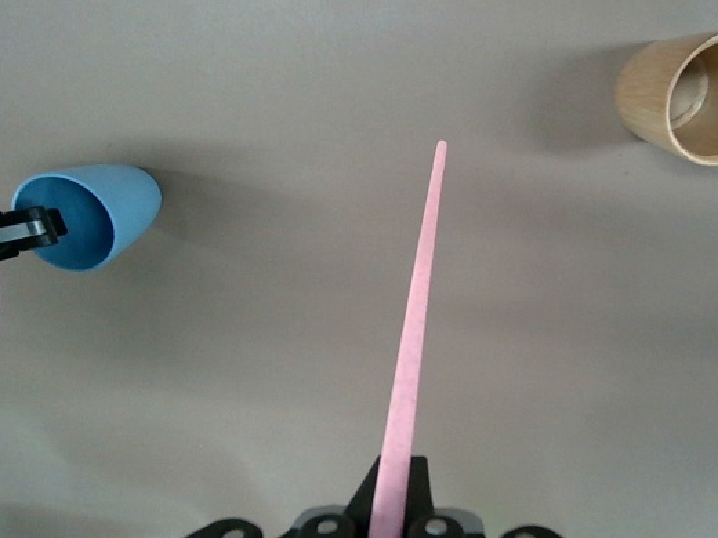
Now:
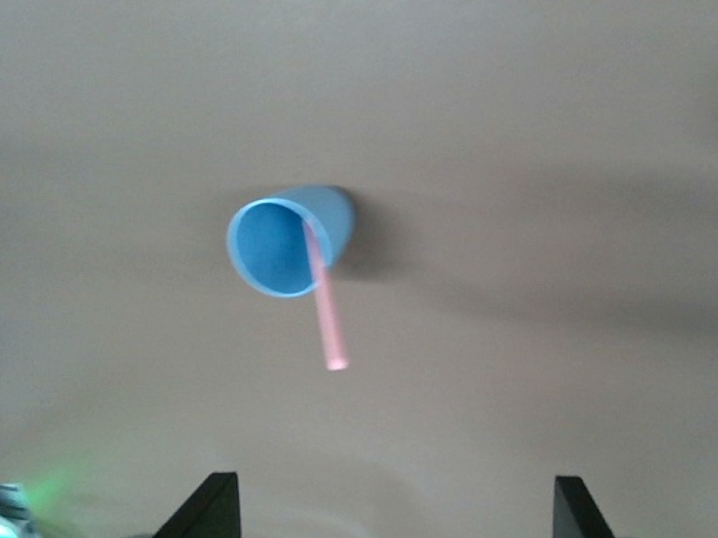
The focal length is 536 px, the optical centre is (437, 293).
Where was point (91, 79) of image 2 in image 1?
out of view
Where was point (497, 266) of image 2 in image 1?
[310, 245]
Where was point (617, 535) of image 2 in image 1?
[437, 505]
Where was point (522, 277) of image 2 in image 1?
[333, 257]
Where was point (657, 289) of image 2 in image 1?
[456, 272]
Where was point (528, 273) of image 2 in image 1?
[338, 253]
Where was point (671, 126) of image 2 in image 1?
[460, 121]
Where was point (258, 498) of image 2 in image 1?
[84, 477]
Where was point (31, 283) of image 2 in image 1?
out of view
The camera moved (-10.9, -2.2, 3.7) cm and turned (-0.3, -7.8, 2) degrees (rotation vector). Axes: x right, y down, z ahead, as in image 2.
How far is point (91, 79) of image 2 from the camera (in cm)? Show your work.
Match in image 1: out of view, so can't triangulate
Depth ≈ 48.3 cm
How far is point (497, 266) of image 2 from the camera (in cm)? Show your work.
Match in image 1: (310, 245)
Lens distortion: small
With the camera's turn undone = (310, 245) rotated by (0.3, 7.8, -2) degrees = (383, 246)
Parallax in x = 383 − 497 = -114 px
Pixels from centre = 383 − 437 = -54 px
Depth = (focal length × move right − pixels from centre × move ahead) ÷ parallax = (536 × (-10.9) − (-54) × 3.7) ÷ (-114) = (-5842.4 − (-199.8)) ÷ (-114) = -5642.6 ÷ (-114) = 49.5 cm
